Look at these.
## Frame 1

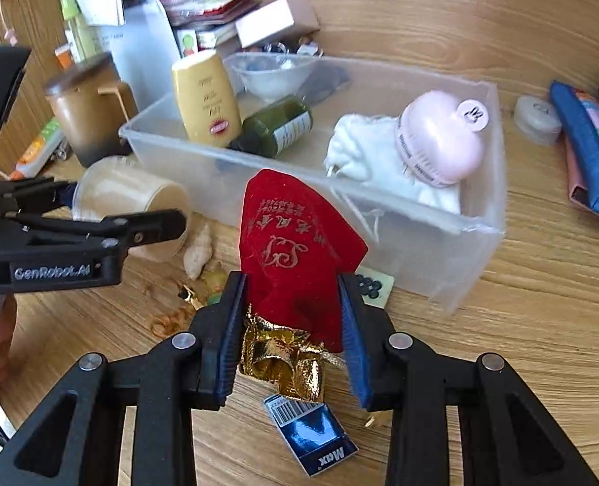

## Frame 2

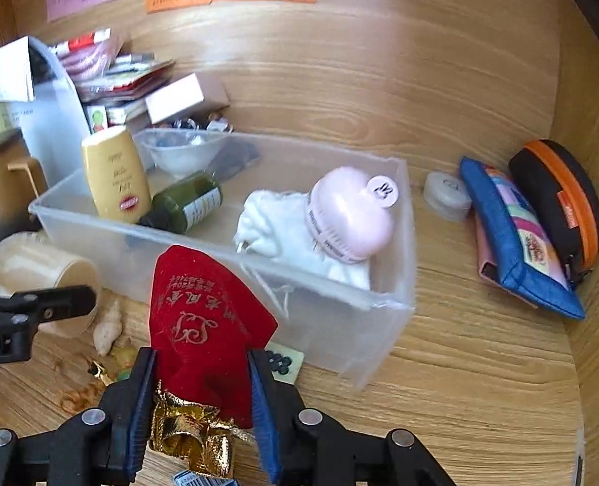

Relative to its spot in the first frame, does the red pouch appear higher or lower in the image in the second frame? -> Lower
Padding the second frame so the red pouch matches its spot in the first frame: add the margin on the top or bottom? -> Bottom
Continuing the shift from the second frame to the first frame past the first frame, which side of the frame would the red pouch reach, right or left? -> Right
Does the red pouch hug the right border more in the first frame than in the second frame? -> Yes
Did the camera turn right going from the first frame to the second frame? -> Yes
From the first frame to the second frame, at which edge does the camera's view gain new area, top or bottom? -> Top
